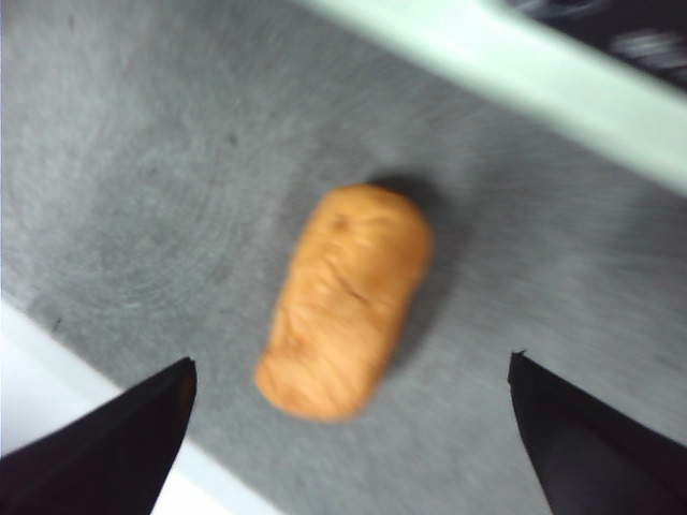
How wide does the matt orange-brown potato at (361, 252) measure?
(A) 4.7 cm
(B) 7.8 cm
(C) 2.9 cm
(D) 12.8 cm
(A)

Estimate the camera's range to the matt orange-brown potato at (361, 252).
(A) 6.0 cm
(B) 27.5 cm
(C) 16.6 cm
(D) 10.0 cm
(C)

Quick question, how long is the matt orange-brown potato at (361, 252)?
(A) 9.2 cm
(B) 16.9 cm
(A)

